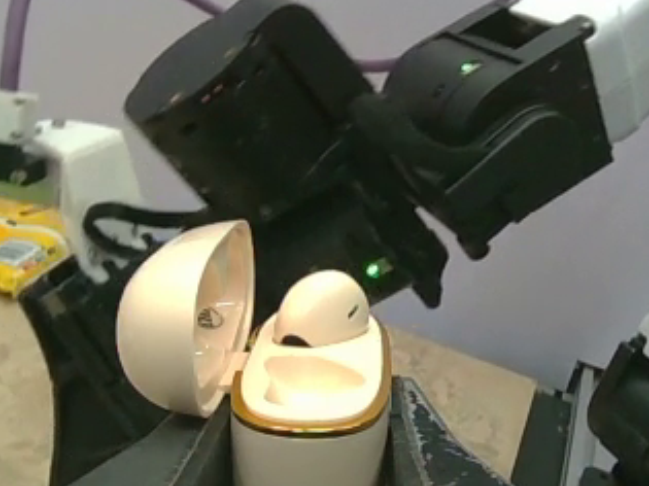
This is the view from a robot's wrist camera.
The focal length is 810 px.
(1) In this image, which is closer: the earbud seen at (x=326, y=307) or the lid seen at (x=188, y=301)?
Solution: the lid
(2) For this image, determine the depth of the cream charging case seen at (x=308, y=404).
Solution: 0.109 m
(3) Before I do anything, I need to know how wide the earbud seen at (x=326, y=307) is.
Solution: 0.014 m
